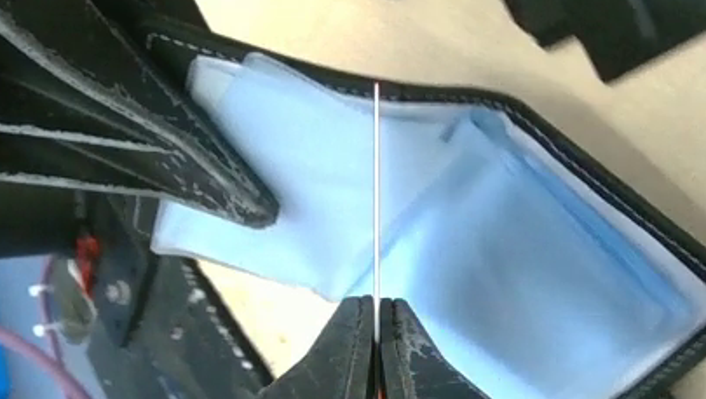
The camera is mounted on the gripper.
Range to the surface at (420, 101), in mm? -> 173
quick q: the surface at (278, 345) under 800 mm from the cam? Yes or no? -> Yes.
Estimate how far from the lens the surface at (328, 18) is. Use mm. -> 296
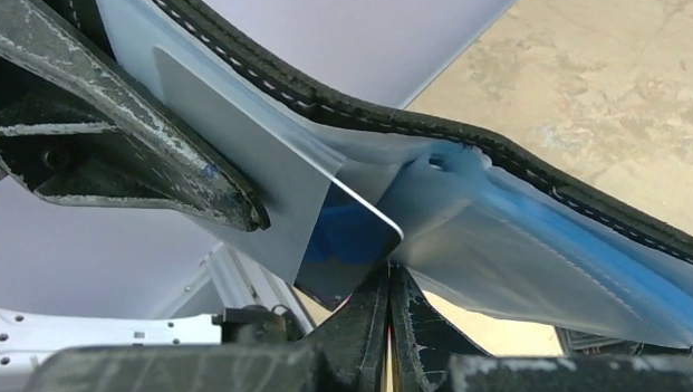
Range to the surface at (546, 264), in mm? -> 93
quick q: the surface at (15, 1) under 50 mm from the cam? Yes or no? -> No.
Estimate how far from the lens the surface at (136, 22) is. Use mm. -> 85
